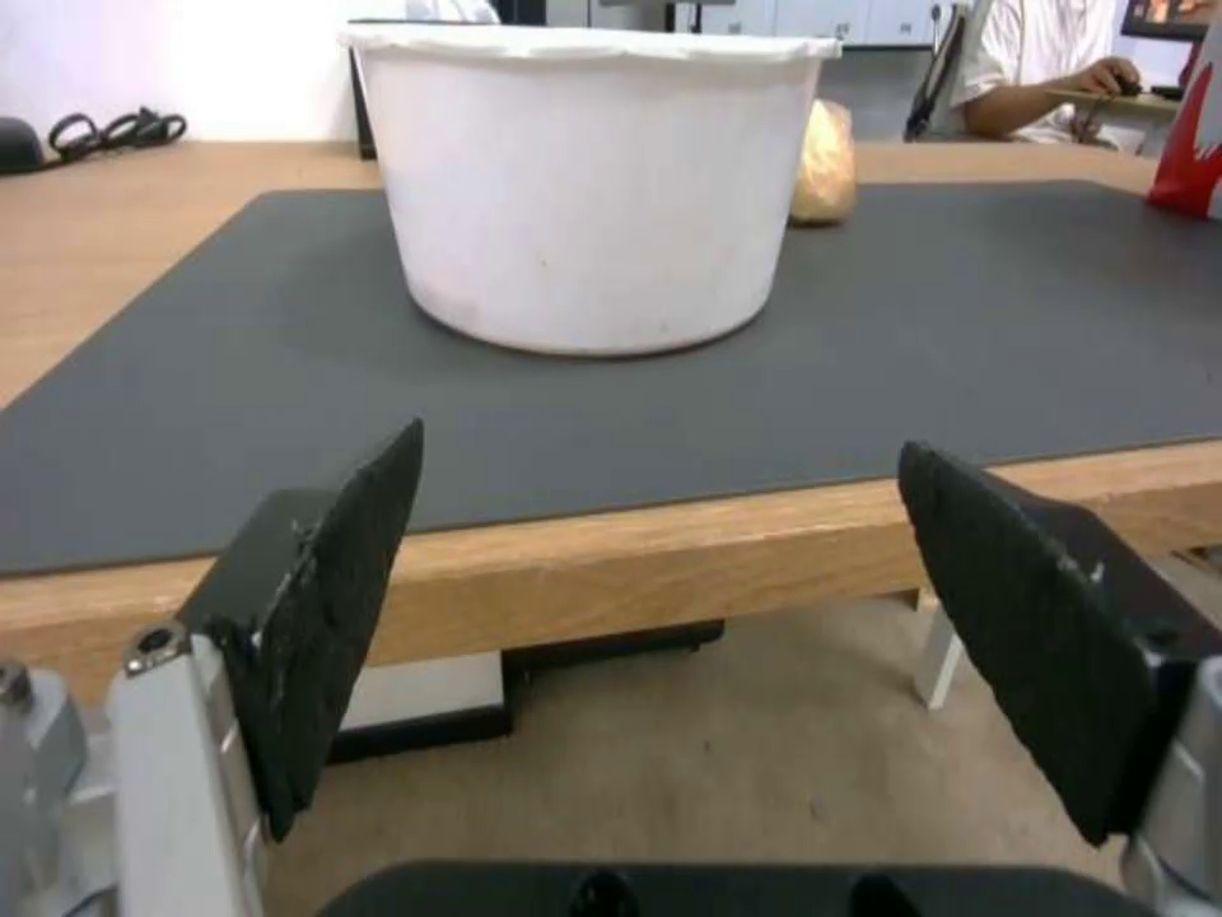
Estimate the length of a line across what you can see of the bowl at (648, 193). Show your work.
True size ≈ 18.9 cm
Endpoints: (383, 187), (792, 197)
Size in pixels = √((792 - 383)² + (197 - 187)²) = 409 px
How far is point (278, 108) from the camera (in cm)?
73.0
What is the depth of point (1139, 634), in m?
0.074
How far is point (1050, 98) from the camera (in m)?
1.649
